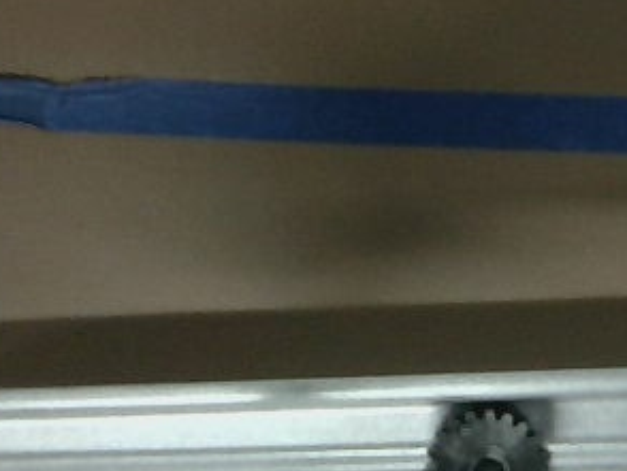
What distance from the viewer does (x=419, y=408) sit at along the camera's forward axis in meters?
0.173

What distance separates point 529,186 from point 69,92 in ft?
0.273

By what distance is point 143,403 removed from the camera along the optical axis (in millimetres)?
176

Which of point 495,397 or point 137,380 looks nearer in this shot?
point 495,397

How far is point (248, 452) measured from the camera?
18.2 cm

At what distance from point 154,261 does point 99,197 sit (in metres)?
0.015

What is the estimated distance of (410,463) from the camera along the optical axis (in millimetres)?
177

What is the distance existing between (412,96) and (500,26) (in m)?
0.020

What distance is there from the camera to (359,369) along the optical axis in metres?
0.179

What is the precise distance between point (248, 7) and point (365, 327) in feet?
0.197

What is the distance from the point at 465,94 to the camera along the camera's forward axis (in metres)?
0.170

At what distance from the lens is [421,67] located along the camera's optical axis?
171 millimetres

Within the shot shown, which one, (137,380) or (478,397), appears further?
(137,380)

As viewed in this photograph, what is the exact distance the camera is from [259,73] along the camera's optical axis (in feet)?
0.577

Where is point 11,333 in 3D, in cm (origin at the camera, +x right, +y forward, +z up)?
(-5.4, 19.0, -1.7)

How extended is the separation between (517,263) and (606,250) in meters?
0.016

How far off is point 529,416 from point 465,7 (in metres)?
0.072

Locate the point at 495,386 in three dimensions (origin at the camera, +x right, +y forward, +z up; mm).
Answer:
(30, 165, -25)

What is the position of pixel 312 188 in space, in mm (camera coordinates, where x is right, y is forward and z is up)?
(0, 176, 8)

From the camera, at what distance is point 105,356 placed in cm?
18.7
